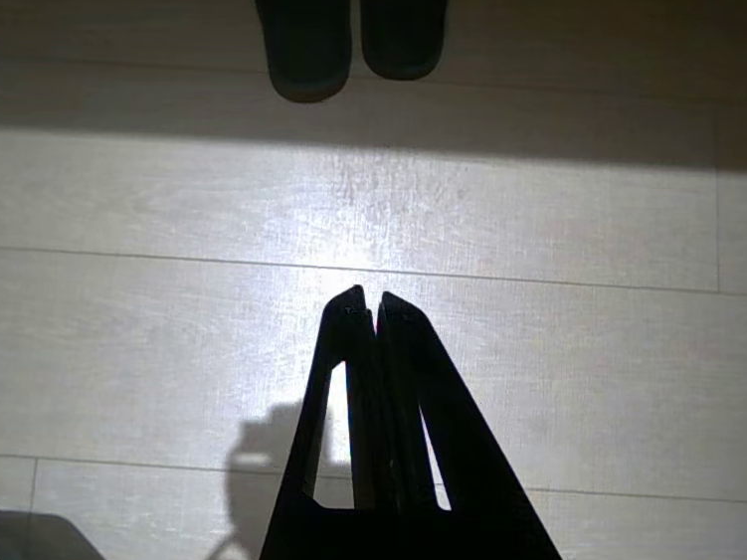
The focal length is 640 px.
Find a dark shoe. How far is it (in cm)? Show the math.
Position in the image: (301, 47)
Edge pixels: (265, 38), (350, 37)
Size in pixels = sqrt((350 - 265)**2 + (38 - 37)**2) = 85 px
Real size ~ 8.4 cm
Distance from the camera = focal length * real size / size in pixels = 640 * 8.4 / 85 = 63.2 cm
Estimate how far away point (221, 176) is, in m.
0.625
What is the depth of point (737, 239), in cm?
61.6
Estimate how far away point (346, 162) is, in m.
0.627
